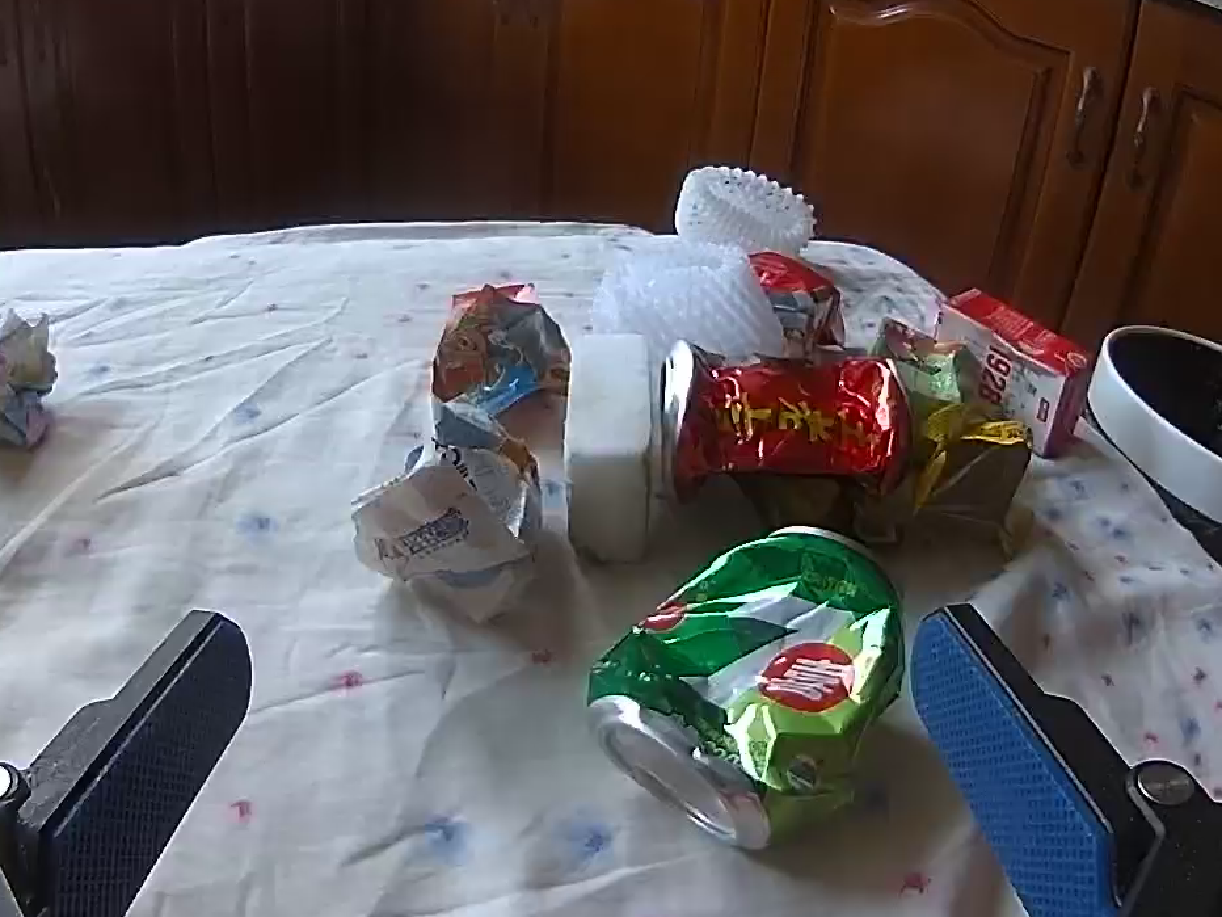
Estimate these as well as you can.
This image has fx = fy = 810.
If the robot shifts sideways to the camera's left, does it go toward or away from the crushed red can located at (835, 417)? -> away from
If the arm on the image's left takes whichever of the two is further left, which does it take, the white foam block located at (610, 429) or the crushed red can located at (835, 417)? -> the white foam block
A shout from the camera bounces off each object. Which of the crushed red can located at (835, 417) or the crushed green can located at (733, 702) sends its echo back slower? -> the crushed red can
